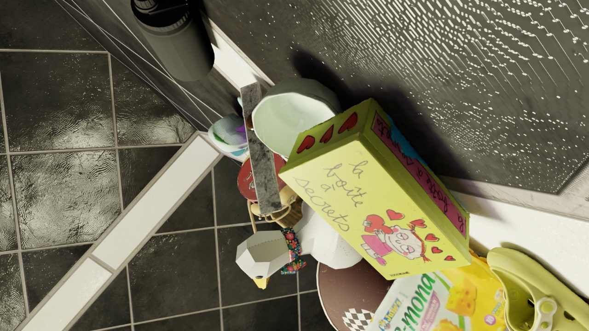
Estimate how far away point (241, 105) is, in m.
0.88
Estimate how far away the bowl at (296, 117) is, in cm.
53.3
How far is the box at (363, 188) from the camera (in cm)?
49.9
